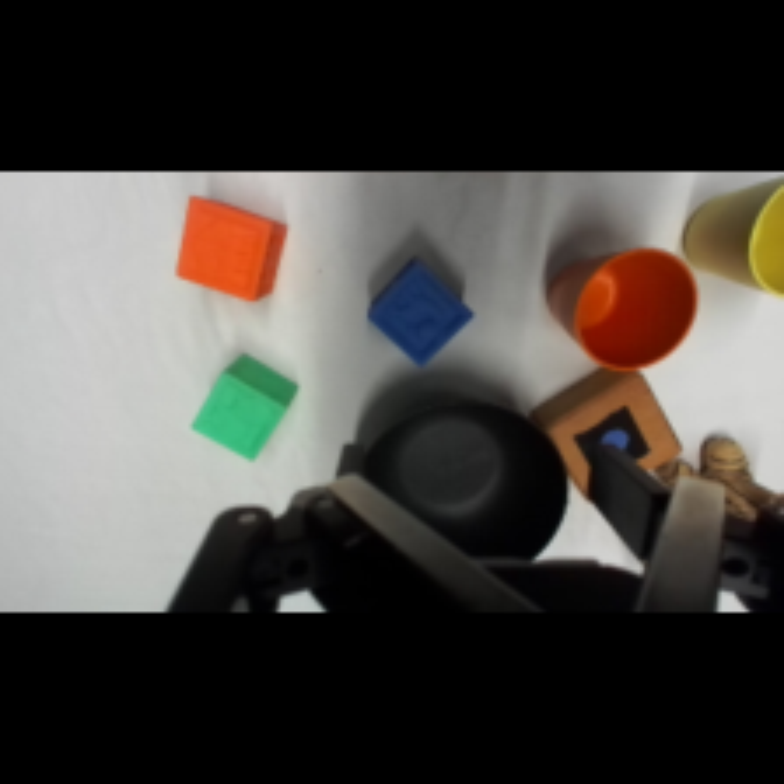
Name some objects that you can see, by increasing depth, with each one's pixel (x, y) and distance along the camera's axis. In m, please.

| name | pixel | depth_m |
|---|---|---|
| yellow cup | [740, 236] | 0.267 |
| orange block | [229, 250] | 0.284 |
| blue block | [418, 313] | 0.303 |
| green block | [250, 400] | 0.322 |
| orange cup | [631, 309] | 0.327 |
| brown wooden block | [603, 404] | 0.341 |
| black bowl | [484, 477] | 0.400 |

